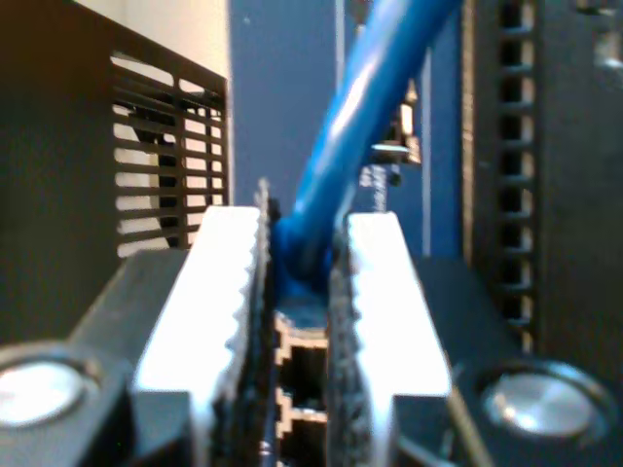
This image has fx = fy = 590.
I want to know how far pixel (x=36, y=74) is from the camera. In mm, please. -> 303
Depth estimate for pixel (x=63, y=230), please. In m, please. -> 0.333
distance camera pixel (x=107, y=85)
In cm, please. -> 36.6
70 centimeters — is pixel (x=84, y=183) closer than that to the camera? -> yes
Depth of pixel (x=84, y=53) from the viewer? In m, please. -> 0.340
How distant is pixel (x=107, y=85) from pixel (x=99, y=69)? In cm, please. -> 1.2
